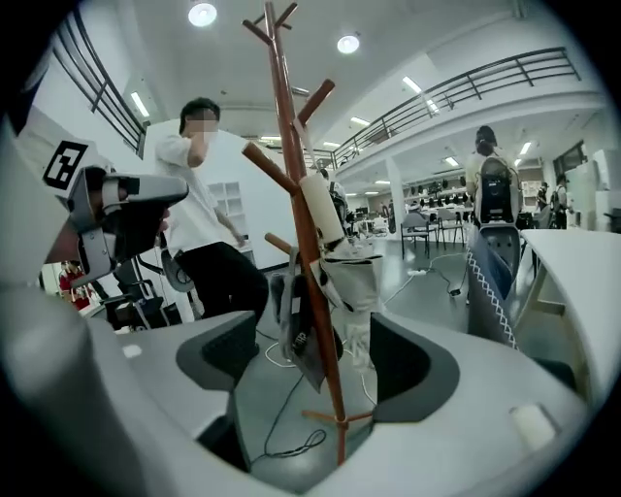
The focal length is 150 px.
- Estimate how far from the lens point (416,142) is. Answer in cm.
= 251
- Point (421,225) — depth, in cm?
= 221
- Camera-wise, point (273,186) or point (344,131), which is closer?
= point (273,186)
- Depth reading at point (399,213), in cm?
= 334
